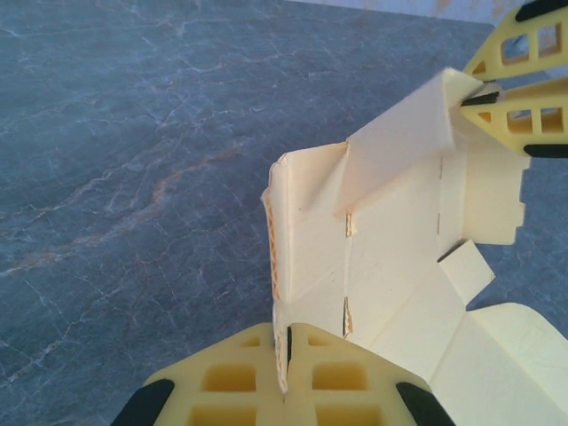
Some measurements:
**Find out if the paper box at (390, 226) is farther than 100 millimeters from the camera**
yes

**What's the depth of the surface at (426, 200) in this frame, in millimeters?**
206

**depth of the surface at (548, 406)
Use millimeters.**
220

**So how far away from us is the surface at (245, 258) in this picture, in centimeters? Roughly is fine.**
23

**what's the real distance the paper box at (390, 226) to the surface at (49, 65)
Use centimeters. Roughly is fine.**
28

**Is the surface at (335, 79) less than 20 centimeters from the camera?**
no

